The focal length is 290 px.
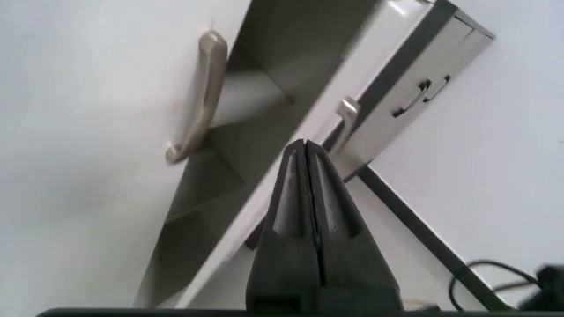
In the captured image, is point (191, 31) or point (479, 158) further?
point (479, 158)

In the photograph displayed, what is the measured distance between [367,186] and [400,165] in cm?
20.0

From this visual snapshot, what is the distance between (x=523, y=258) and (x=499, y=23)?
89.9cm

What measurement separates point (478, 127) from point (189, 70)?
48.71 inches

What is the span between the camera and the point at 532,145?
39.48 inches

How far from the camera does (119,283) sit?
29.4 cm

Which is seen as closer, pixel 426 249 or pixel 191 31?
pixel 191 31

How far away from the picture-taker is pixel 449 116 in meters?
1.144

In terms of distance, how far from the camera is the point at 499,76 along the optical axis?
1002 millimetres

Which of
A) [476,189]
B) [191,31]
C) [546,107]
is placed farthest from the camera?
[476,189]

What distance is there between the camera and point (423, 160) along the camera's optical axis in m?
1.258

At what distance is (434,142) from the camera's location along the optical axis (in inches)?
47.69

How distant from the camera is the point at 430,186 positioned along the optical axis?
127.0 centimetres

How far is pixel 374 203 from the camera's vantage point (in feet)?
4.596

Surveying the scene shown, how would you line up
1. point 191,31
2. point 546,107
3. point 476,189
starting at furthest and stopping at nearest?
point 476,189
point 546,107
point 191,31

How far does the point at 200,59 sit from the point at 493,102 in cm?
121.3

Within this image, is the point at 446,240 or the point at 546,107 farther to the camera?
the point at 446,240

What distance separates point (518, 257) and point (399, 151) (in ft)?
2.040

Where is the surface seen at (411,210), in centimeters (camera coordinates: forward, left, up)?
(135.1, -62.9, -23.2)

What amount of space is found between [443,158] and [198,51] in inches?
50.27

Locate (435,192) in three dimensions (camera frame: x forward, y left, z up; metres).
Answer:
(1.263, -0.700, -0.135)

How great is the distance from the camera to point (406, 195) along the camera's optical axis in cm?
134.9

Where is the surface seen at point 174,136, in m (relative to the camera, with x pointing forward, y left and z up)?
(0.206, 0.075, 0.018)
